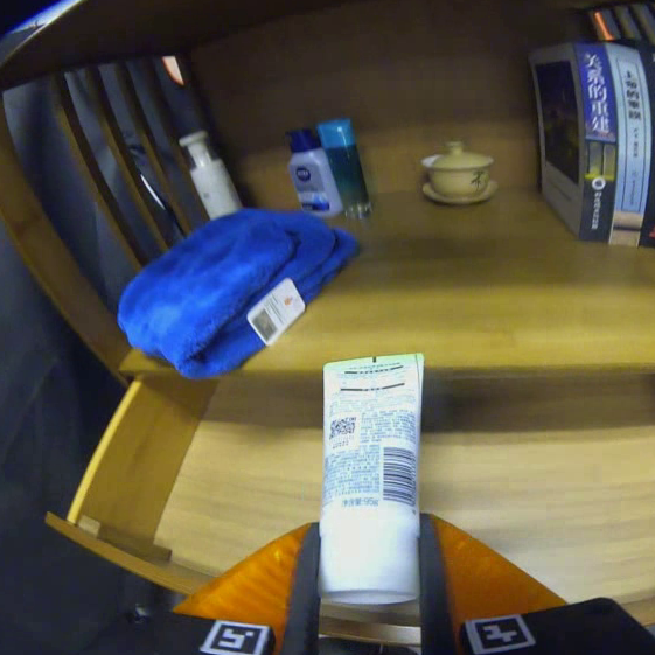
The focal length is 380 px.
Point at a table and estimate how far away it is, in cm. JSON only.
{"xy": [523, 291], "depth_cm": 28.3}
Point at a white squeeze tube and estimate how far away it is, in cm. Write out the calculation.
Location: (371, 478)
Edge pixels: (323, 480), (419, 482)
Size in the image = sqrt((419 - 323)^2 + (482 - 480)^2) = 96 px
True size: about 3.7 cm
Distance = focal length * true size / size in the image = 380 * 3.7 / 96 = 14.6 cm
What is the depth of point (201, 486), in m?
0.363
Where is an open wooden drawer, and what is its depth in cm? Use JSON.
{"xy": [547, 489], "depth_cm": 29.0}
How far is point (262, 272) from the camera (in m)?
0.266
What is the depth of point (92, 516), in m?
0.267
